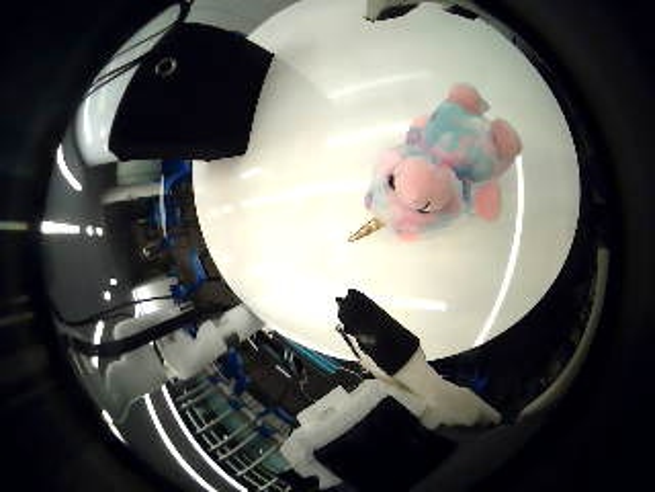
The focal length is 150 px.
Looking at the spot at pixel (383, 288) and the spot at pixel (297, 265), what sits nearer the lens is the spot at pixel (383, 288).
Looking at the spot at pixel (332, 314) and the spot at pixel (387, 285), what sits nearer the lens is the spot at pixel (387, 285).
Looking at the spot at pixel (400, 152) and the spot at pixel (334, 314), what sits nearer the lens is the spot at pixel (400, 152).
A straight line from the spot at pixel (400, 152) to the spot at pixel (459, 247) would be 116 mm long.
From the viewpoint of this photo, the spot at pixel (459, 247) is 130 mm away.
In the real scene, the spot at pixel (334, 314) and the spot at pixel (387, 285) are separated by 102 mm, point to point.
